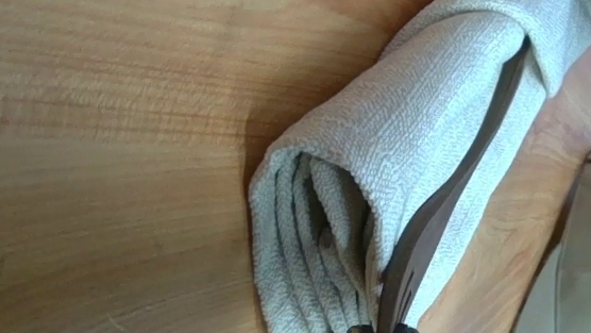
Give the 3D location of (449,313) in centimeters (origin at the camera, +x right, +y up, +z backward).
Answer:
(7.5, -7.1, -32.5)

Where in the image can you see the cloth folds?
(400, 140)

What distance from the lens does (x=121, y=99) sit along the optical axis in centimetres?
10.5

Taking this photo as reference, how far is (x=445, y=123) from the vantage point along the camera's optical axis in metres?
0.149

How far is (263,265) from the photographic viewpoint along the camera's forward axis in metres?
0.149

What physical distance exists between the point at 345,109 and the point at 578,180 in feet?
1.729

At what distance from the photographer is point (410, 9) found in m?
0.184

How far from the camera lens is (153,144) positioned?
0.113m

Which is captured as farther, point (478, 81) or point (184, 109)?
point (478, 81)

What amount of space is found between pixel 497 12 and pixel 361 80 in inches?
2.07

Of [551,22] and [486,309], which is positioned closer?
[551,22]

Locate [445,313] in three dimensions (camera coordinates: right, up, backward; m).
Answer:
(0.072, -0.070, -0.321)

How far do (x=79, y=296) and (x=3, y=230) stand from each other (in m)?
0.019

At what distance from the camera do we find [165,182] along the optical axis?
0.387ft

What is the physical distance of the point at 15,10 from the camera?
0.087 m

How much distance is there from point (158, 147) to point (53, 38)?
2.7 centimetres

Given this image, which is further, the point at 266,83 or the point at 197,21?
the point at 266,83

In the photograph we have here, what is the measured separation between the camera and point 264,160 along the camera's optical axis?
134mm

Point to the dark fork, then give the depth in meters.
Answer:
[441, 210], 0.149 meters
